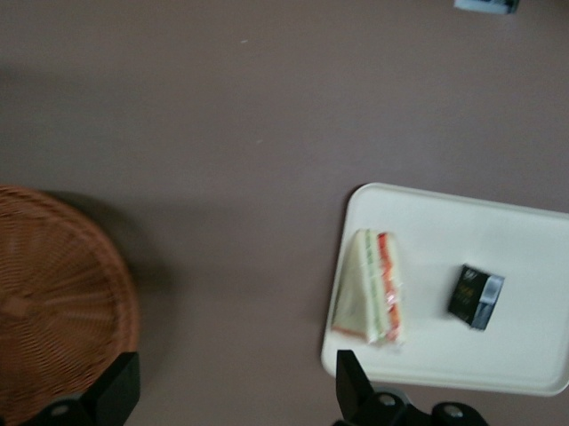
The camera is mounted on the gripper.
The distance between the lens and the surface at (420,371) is 483 millimeters.
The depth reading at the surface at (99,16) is 402 millimeters.
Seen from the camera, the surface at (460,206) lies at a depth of 466 millimeters.
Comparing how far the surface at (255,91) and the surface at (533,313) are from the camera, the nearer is the surface at (255,91).
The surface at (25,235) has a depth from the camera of 406 millimeters.
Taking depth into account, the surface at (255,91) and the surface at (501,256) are 403 millimeters apart.
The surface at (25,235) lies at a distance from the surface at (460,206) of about 550 millimeters.
